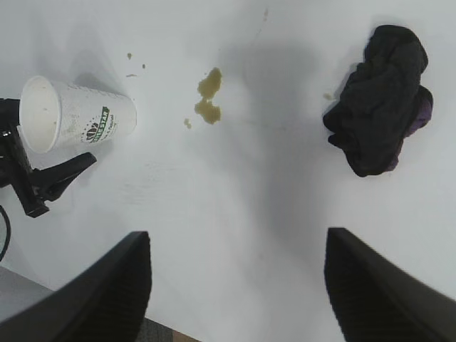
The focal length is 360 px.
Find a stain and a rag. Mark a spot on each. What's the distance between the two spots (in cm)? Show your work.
Stain: pixel (208, 96), depth ≈ 41.3 cm
Rag: pixel (377, 100), depth ≈ 27.1 cm
Offset across the image ≈ 13.7 cm
Depth offset = 41.3 − 27.1 = 14.2 cm
Straight-line distance = √(offset across the image² + depth offset²) = √(13.7² + 14.2²) = 19.7 cm
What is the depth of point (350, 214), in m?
0.33
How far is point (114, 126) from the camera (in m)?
0.46
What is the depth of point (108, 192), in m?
0.52
